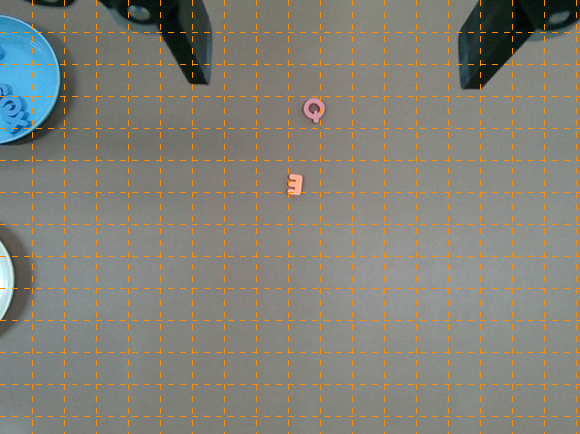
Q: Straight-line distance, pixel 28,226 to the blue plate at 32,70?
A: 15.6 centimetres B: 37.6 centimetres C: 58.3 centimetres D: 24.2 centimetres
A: D
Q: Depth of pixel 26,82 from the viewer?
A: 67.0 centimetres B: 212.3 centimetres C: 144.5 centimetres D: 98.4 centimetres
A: A
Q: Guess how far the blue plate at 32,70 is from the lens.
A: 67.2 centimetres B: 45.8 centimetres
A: A
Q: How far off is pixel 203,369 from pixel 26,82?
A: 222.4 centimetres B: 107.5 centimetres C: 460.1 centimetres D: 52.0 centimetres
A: D
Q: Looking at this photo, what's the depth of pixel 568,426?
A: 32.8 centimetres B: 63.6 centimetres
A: B
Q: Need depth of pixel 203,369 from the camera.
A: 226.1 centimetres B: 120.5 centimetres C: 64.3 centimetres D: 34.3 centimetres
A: C
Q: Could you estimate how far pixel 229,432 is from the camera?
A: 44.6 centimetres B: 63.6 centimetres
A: B
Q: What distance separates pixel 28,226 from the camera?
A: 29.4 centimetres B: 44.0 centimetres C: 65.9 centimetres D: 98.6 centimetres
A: C
